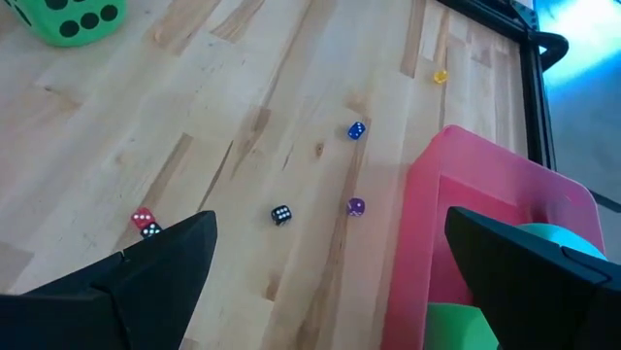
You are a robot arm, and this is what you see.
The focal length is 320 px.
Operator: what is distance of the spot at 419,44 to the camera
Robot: I'd estimate 0.461 m.
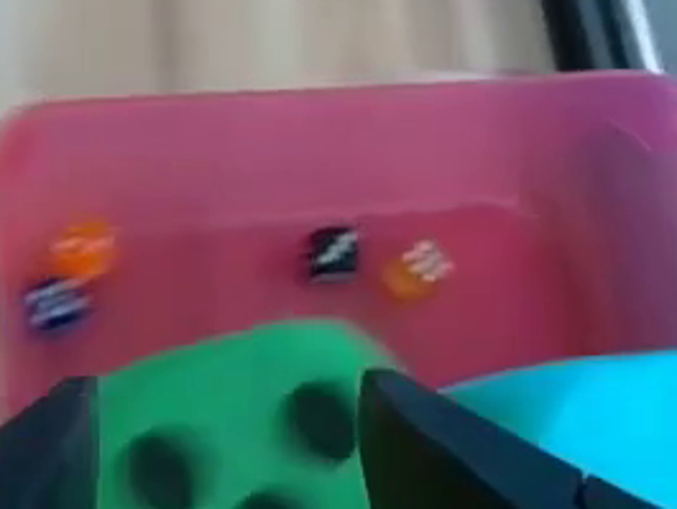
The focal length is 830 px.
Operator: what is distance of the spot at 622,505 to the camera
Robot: I'd estimate 0.075 m.
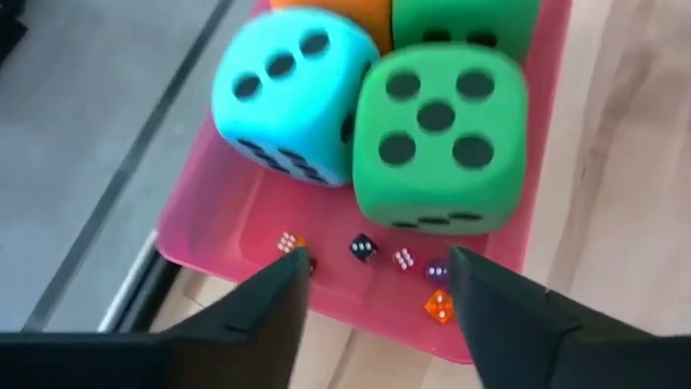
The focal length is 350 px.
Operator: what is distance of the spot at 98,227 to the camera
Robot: I'd estimate 1.382 m.
